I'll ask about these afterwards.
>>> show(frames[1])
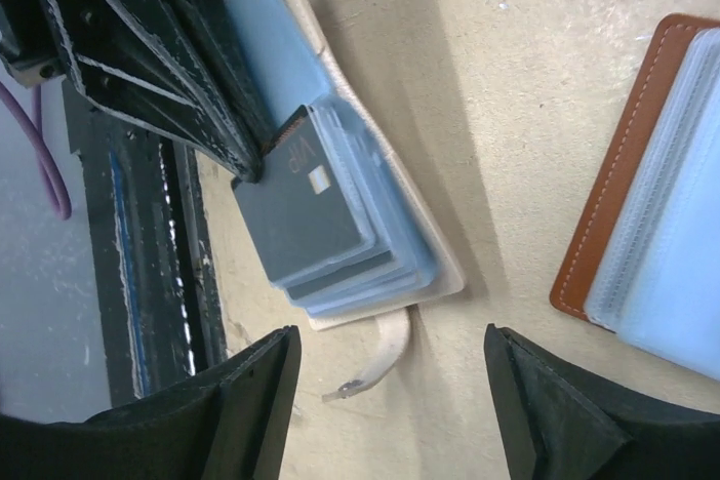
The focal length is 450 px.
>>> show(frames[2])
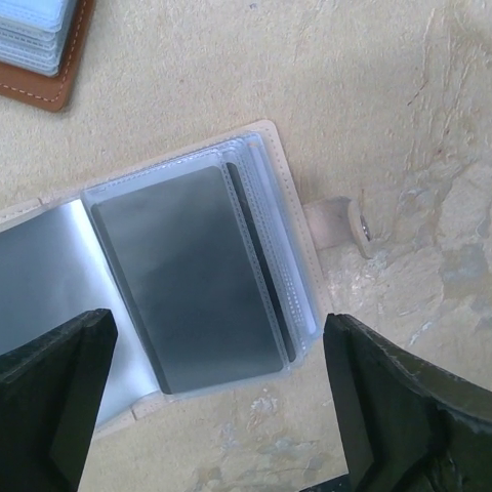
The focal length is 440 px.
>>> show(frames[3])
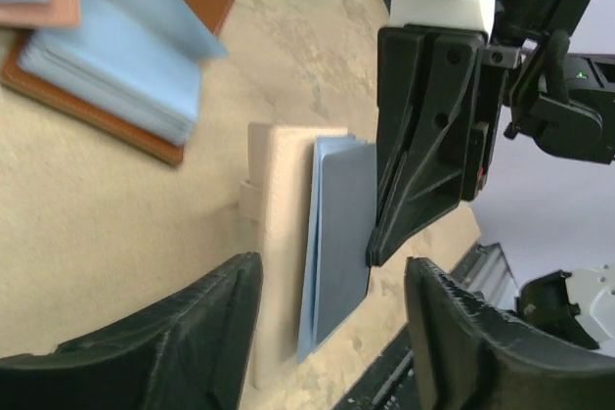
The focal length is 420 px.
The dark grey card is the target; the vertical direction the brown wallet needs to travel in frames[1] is down.
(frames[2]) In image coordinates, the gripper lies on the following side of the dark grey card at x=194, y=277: right.
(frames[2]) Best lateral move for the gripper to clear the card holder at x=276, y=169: left.
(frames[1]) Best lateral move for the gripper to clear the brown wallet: left.
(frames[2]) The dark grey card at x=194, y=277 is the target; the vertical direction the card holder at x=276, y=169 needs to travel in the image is down.
